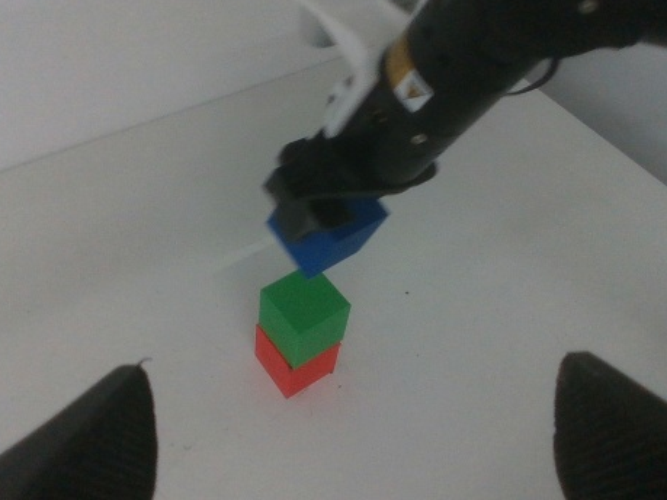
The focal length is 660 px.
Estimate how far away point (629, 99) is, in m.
0.947
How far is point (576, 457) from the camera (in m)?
0.109
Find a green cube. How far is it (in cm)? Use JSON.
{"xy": [301, 308], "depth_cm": 48.5}
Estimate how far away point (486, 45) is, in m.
0.244
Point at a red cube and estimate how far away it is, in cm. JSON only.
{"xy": [292, 378], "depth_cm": 52.5}
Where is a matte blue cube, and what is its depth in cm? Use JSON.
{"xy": [324, 247], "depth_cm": 37.4}
